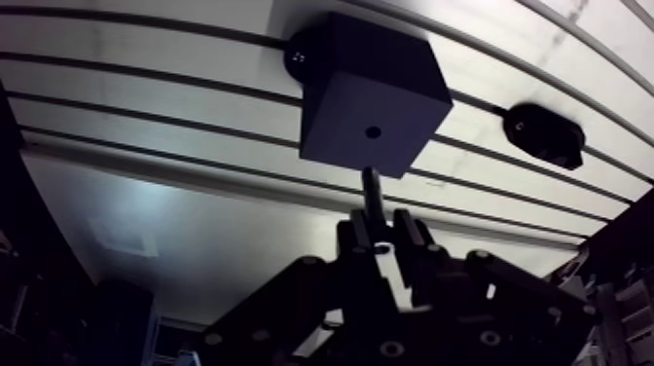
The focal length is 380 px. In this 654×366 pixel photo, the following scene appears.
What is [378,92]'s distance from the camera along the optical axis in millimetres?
200

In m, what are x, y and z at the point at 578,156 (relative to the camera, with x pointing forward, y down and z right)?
(0.283, -0.029, 0.247)

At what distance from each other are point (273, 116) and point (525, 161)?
0.844 ft

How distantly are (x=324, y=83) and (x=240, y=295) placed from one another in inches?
19.89

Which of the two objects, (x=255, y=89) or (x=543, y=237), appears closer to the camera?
(x=255, y=89)

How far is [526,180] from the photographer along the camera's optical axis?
36.7cm

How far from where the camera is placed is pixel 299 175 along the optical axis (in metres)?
0.373

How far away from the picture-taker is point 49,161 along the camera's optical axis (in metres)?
0.341

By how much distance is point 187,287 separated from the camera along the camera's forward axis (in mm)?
608

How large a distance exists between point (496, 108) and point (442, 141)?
61 mm

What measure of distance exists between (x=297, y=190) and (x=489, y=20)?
25.2cm

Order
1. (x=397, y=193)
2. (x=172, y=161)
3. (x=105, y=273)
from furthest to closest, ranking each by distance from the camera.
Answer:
(x=105, y=273) → (x=397, y=193) → (x=172, y=161)

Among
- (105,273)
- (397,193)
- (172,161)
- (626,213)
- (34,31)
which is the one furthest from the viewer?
(105,273)

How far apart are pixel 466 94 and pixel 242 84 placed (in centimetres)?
18.4

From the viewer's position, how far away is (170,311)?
73.1cm

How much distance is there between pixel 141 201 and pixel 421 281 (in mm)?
360

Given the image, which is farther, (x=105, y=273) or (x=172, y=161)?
(x=105, y=273)

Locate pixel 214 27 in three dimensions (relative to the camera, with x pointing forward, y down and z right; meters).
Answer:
(0.246, -0.115, -0.071)

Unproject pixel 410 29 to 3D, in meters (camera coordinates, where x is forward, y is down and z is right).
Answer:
(0.237, -0.109, 0.068)

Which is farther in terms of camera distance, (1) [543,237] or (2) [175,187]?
(1) [543,237]

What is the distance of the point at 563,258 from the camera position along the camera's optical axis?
50.0 centimetres

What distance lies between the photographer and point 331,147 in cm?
23.6

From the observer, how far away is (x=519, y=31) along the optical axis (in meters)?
0.227
